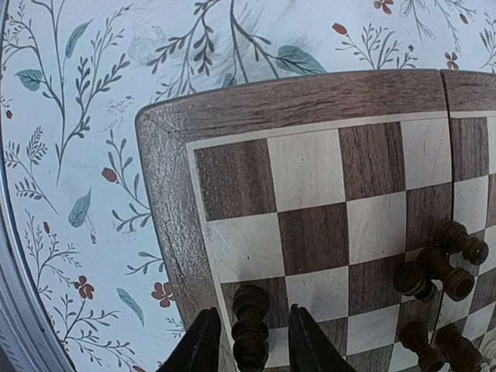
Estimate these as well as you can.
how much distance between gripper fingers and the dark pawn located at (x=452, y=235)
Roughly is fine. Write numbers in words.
Ten centimetres
